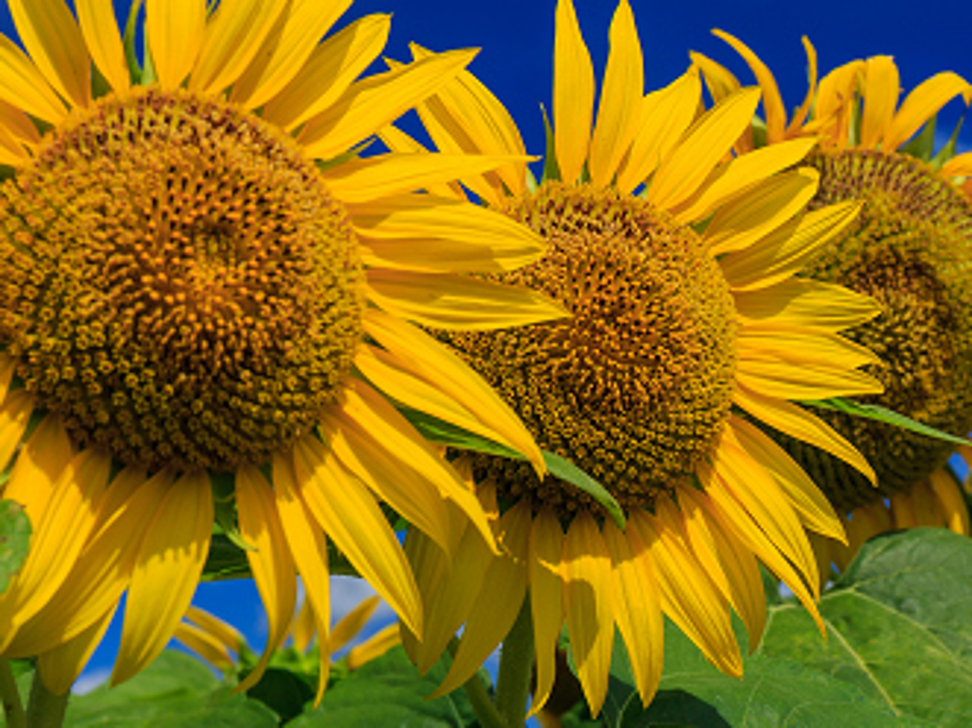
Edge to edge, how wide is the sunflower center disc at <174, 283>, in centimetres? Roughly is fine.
Somewhere near 9 centimetres.
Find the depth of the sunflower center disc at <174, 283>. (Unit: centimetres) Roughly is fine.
Estimated at 46 centimetres.
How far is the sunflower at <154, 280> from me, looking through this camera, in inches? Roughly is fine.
18 inches or so.
